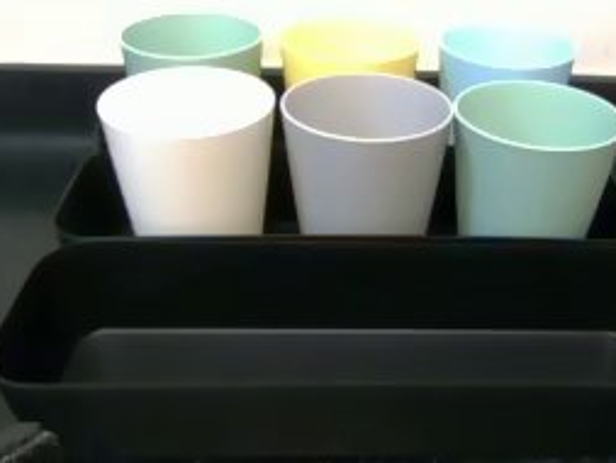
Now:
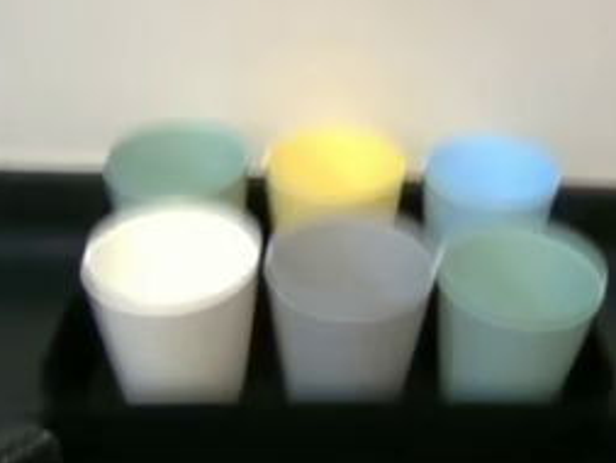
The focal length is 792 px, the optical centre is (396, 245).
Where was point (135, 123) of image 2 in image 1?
[150, 15]
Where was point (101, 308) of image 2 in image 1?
[116, 145]
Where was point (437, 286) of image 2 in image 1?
[454, 123]
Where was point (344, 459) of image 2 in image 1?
[363, 299]
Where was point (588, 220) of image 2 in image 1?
hidden
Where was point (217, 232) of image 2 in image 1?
[232, 81]
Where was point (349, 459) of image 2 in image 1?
[368, 299]
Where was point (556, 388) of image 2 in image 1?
[579, 228]
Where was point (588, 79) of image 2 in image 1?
out of view
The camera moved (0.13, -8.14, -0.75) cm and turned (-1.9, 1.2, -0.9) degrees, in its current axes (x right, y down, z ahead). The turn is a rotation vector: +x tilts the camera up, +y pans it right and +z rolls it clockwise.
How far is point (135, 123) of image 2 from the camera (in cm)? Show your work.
Match in image 1: (150, 15)
Lens distortion: small
With the camera's turn undone = (150, 15) rotated by (1.9, -1.2, 0.9) degrees = (133, -19)
Parallax in y = -19 - 123 = -142 px
Pixels from centre = -19 - 245 = -264 px
Depth = (focal length * move down - pixels from centre * move ahead) / parallax = (792 * (-8.14) - (-264) * (-0.75)) / (-142) = (-6446.88 - 198) / (-142) = -6644.88 / (-142) = 46.8 cm
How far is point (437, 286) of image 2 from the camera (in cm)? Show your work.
Match in image 1: (454, 123)
Lens distortion: small
With the camera's turn undone = (454, 123) rotated by (1.9, -1.2, 0.9) degrees = (440, 97)
Parallax in y = 97 - 286 = -189 px
Pixels from centre = 97 - 245 = -148 px
Depth = (focal length * move down - pixels from centre * move ahead) / parallax = (792 * (-8.14) - (-148) * (-0.75)) / (-189) = (-6446.88 - 111) / (-189) = -6557.88 / (-189) = 34.7 cm
